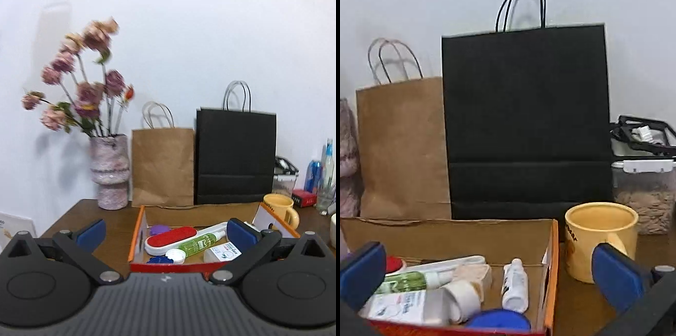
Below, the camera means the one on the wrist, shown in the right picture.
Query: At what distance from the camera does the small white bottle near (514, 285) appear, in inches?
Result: 15.9 inches.
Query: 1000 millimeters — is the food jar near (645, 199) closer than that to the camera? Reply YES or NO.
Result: YES
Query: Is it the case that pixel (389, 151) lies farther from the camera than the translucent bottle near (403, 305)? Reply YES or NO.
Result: YES
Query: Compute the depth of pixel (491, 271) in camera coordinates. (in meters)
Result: 0.480 meters.
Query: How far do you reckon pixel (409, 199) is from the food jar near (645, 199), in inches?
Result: Around 15.8 inches, point to point.
